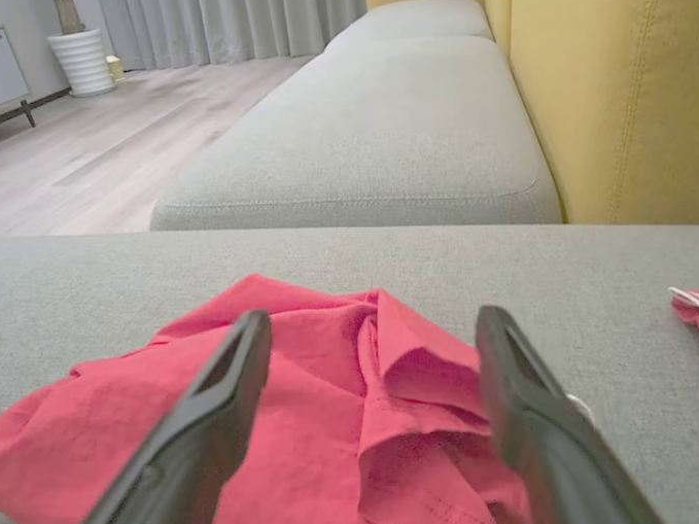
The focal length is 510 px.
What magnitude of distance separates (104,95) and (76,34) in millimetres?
380

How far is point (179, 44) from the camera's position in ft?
12.95

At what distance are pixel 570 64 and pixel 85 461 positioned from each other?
0.69 m

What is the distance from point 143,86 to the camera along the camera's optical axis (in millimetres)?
3413

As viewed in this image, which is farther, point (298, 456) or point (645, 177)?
point (645, 177)

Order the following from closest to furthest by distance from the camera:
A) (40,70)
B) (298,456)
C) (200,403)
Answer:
(200,403)
(298,456)
(40,70)

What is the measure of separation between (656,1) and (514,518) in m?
0.47

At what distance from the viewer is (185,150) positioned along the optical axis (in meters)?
2.08

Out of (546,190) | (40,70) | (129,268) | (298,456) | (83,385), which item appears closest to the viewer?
(298,456)

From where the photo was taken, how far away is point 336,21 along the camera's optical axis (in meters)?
3.66

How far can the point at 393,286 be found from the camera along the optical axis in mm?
374

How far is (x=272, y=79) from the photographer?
3116 mm

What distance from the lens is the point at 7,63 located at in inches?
102.46

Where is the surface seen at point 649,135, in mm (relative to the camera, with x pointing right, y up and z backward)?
(300, 127, -499)

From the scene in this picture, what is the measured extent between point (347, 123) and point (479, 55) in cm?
61.3

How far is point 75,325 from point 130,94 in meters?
3.31

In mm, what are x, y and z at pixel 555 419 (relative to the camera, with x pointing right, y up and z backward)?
(32, -24, -76)

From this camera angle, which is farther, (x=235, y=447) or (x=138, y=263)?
(x=138, y=263)

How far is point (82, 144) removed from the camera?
2.34 meters

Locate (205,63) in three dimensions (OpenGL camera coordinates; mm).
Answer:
(-1103, 1524, -3983)

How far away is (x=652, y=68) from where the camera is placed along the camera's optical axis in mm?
471

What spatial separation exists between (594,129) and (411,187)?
0.714 feet

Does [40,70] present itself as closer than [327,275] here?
No
